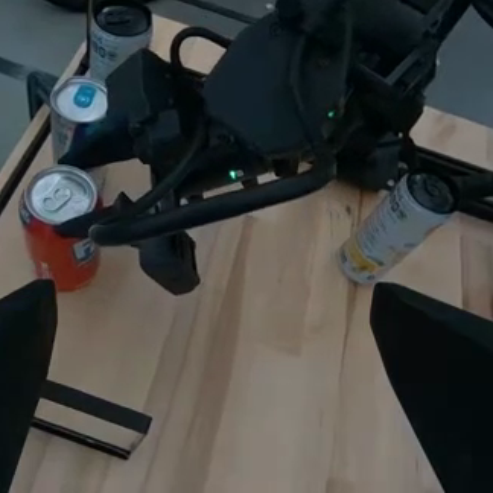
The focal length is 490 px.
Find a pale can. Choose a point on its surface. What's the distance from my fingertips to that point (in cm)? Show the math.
Where the fingertips would meet: at (228, 309), depth ≈ 11.0 cm
Pale can: at (417, 206), depth ≈ 44.7 cm
Forward = object depth - fingertip depth = 44.7 - 11.0 = 33.7 cm
Right of the fingertips ≈ 20.4 cm
Down from the fingertips ≈ -3.5 cm
Straight-line distance = √(forward² + right² + down²) = √(33.7² + 20.4² + (-3.5)²) = 39.5 cm
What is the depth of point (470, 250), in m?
0.628
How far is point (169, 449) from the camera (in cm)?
44.8
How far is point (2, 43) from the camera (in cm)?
179.0
